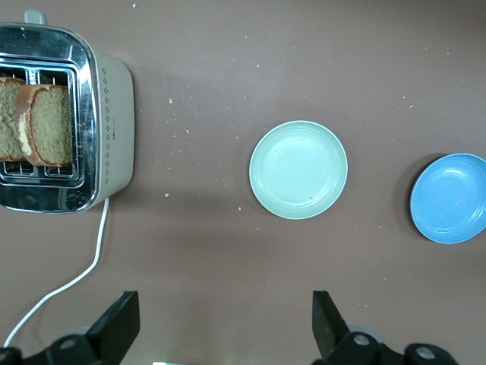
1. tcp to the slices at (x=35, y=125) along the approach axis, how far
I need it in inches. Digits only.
7.8
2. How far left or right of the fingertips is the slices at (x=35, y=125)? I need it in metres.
left by 0.243
